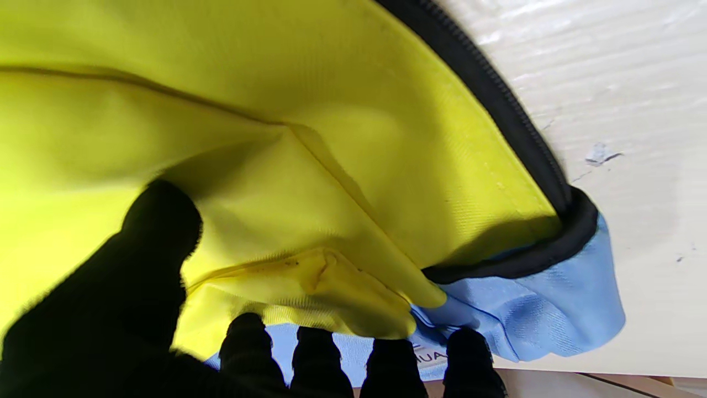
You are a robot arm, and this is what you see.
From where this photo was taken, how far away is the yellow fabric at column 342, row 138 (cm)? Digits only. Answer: 9.5
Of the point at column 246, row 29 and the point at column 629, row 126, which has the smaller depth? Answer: point at column 246, row 29
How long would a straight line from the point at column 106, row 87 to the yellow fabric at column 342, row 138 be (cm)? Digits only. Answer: 6.6
